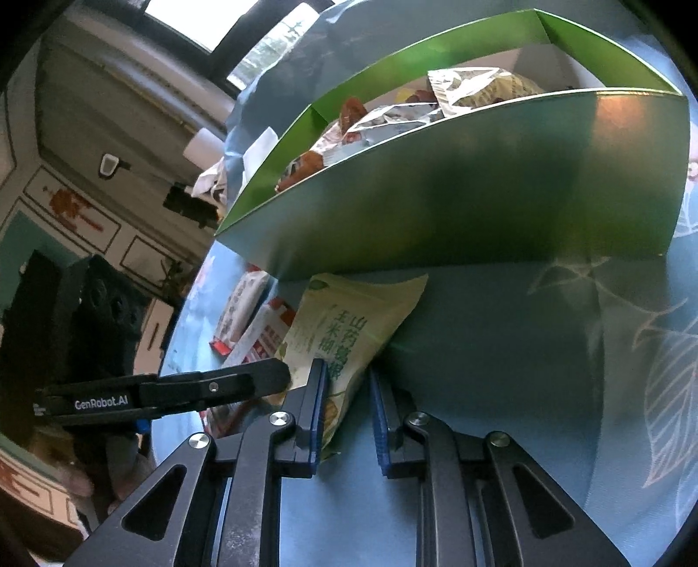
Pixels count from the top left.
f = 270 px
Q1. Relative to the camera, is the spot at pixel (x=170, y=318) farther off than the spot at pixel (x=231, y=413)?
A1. Yes

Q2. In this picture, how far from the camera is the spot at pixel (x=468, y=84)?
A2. 115mm

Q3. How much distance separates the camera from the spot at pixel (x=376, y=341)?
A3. 114mm

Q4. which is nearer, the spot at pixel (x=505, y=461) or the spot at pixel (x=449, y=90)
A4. The spot at pixel (x=505, y=461)

